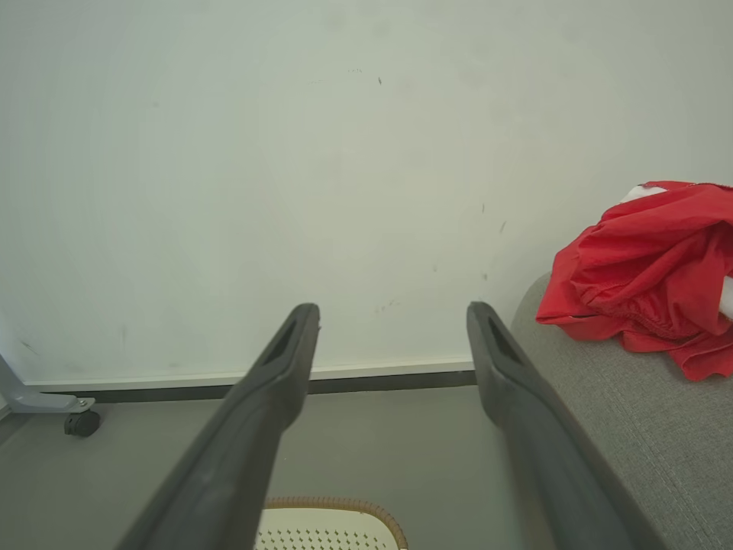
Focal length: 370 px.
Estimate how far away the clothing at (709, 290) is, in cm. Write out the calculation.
True size ≈ 14.8 cm
Edge pixels: (704, 377), (717, 184)
Size in pixels = √((717 - 704)² + (377 - 184)²) = 193 px
Distance from the camera = focal length × true size / size in pixels = 370 × 14.8 / 193 = 28.4 cm
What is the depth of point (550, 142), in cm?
55.2
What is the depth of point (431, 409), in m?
0.729
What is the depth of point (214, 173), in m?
0.595
